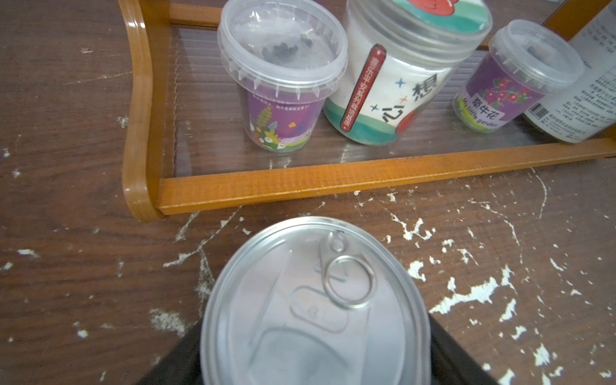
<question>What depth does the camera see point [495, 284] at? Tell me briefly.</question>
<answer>In camera coordinates, point [495, 284] has a depth of 17.2 cm.</answer>
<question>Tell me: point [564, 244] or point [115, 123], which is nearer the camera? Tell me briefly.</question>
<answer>In the comparison between point [564, 244] and point [115, 123], the closer to the camera is point [115, 123].</answer>
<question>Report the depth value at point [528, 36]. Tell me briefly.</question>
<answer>The z-distance from the camera to point [528, 36] is 18.4 cm.</answer>
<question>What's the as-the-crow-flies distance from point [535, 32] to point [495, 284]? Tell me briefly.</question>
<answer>The straight-line distance between point [535, 32] and point [495, 284] is 20.2 cm.</answer>
